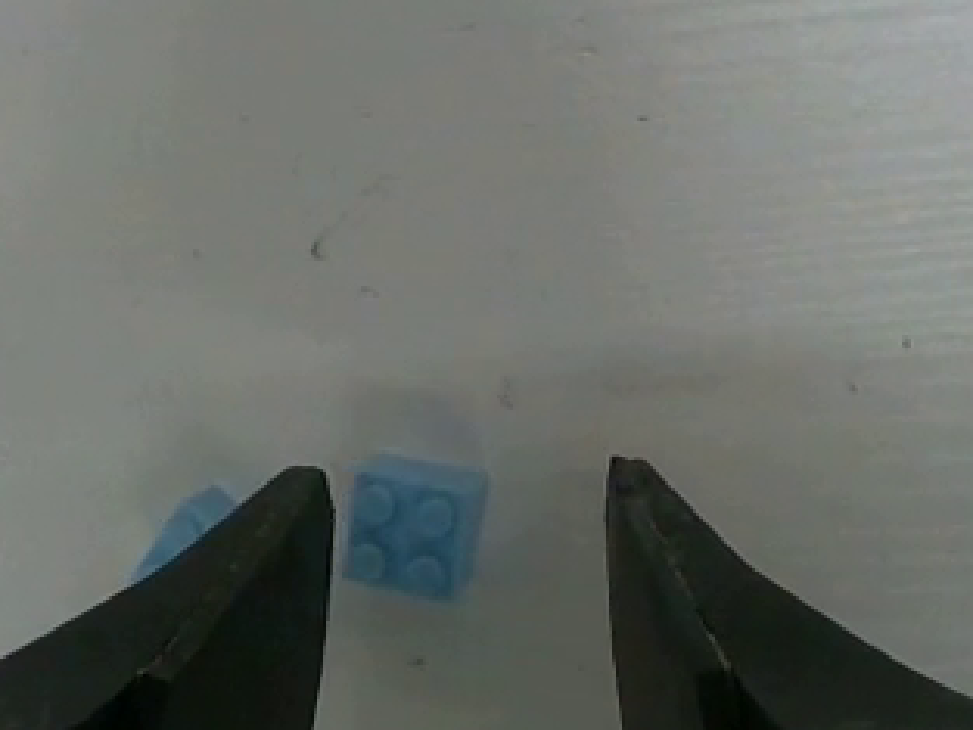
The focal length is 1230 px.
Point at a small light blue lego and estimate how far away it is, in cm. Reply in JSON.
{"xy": [418, 511], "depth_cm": 16.9}
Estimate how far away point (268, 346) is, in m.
0.175
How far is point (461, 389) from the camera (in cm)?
16.9
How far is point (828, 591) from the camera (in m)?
0.162
